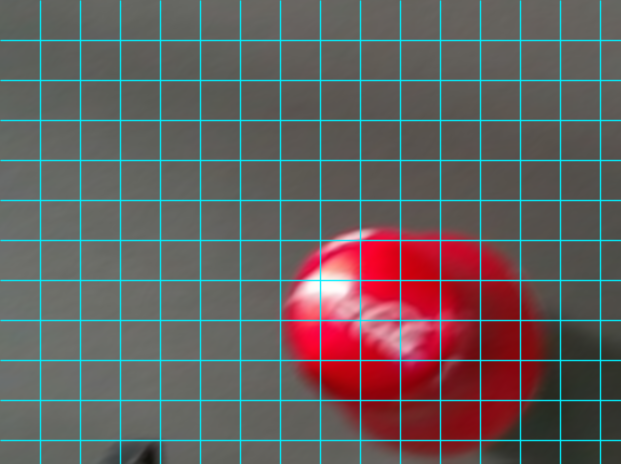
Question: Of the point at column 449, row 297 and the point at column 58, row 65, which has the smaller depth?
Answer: The point at column 449, row 297

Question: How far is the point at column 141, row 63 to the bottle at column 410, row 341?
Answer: About 25.6 cm

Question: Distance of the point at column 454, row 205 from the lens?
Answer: About 32.5 cm

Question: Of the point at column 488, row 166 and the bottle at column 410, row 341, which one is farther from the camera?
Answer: The point at column 488, row 166

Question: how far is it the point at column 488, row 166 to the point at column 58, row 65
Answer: About 17.8 cm

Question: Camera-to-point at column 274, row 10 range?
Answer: About 35.6 cm

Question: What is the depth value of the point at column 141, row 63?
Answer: About 36.5 cm

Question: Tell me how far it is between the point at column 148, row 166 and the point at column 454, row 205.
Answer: About 12.0 cm

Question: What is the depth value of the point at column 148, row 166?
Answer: About 35.7 cm

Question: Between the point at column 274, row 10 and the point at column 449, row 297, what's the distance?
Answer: About 24.0 cm

